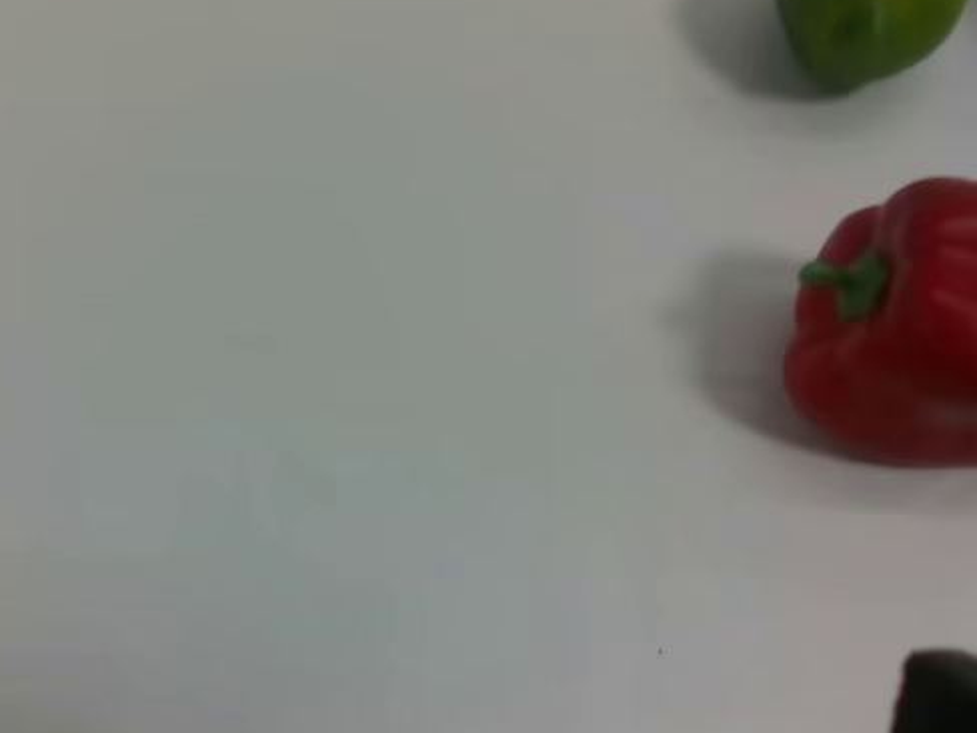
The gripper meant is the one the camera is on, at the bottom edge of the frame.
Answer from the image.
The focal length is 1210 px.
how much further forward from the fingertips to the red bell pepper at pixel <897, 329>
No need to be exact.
24 centimeters

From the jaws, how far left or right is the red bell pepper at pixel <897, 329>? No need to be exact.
right: 16 centimeters

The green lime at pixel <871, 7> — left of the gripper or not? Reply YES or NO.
NO

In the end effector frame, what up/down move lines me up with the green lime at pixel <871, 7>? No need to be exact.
up: 4 centimeters

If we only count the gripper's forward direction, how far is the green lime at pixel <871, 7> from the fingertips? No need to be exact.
34 centimeters

